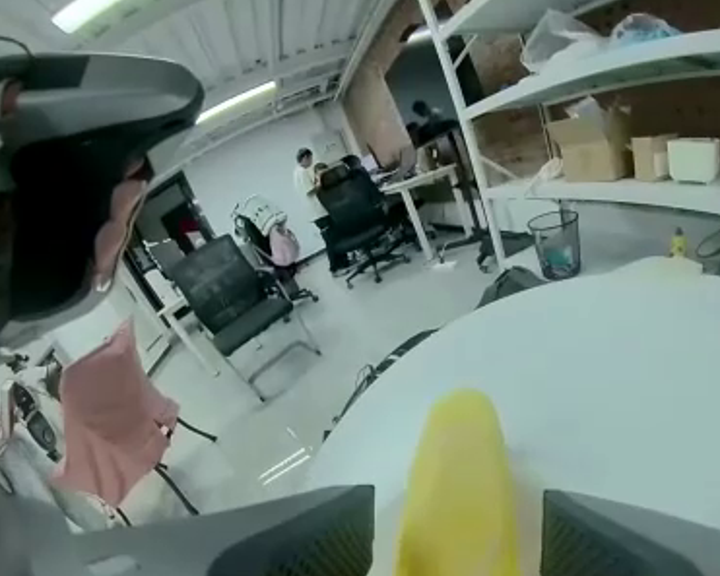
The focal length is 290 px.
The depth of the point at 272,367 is 213 cm.
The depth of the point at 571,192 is 89 cm.
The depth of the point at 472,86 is 133 cm.
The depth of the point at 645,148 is 59 cm.
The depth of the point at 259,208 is 266 cm.
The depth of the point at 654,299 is 18 cm.
